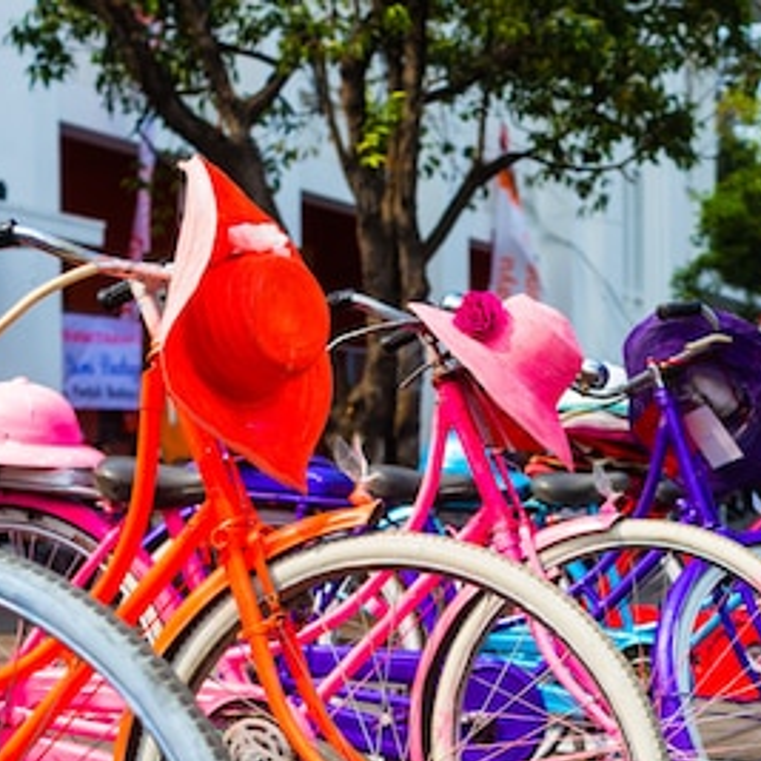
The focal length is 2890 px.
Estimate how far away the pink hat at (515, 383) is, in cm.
484.8
